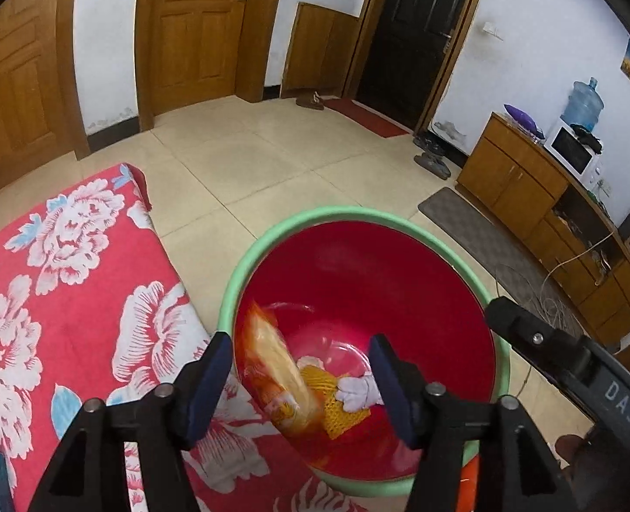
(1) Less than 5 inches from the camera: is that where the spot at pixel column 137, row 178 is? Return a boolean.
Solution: false
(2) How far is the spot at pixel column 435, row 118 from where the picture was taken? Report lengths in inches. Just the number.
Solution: 71.8
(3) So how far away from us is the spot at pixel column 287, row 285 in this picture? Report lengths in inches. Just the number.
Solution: 10.6
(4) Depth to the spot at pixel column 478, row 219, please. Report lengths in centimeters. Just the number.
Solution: 136.5
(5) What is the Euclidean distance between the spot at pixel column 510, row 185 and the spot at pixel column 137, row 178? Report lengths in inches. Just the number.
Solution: 65.7
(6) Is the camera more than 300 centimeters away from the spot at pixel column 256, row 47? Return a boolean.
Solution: false
